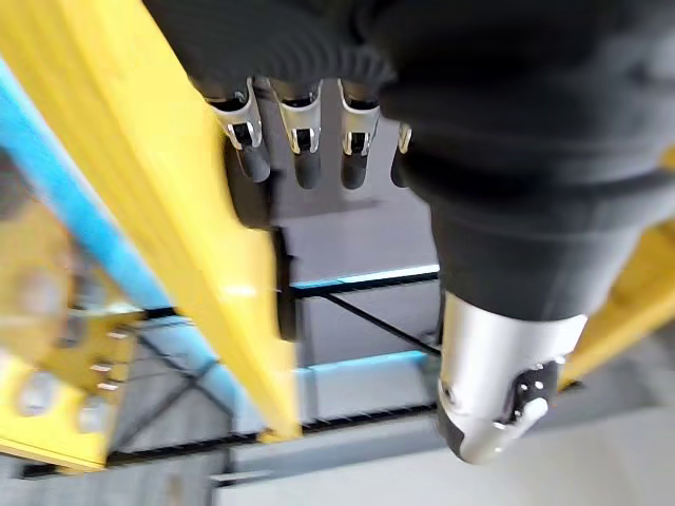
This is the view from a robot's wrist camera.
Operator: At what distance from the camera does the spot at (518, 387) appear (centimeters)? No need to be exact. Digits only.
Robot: 9
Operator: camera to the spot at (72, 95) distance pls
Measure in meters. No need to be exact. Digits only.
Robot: 0.17
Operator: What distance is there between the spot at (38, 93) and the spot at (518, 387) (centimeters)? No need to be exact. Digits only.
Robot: 26
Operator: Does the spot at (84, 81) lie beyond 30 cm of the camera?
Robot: no
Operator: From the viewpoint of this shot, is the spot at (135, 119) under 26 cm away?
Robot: yes
